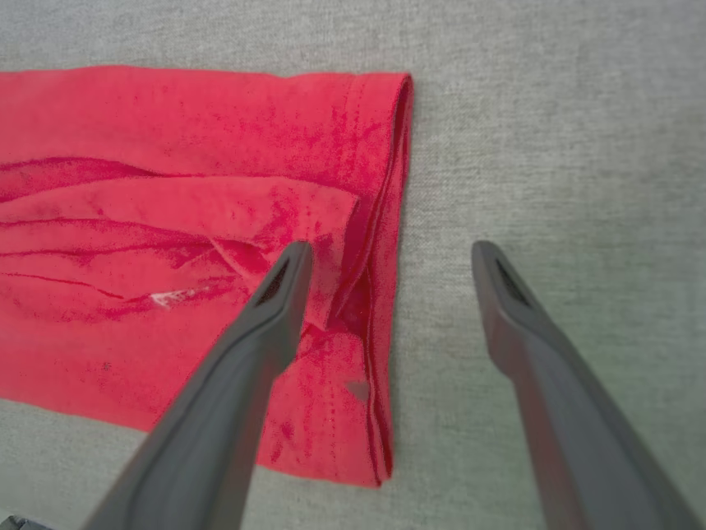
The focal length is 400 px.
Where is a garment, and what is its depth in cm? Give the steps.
Pixel: (89, 197)
Edges: (127, 425), (137, 68)
Apparent size = √((137 − 127)² + (425 − 68)²) = 357 px
Physical size ≈ 14.3 cm
Depth = focal length × physical size / apparent size = 400 × 14.3 / 357 = 16.0 cm
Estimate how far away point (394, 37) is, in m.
0.14
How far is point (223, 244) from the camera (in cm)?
14.0
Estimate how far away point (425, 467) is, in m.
0.13
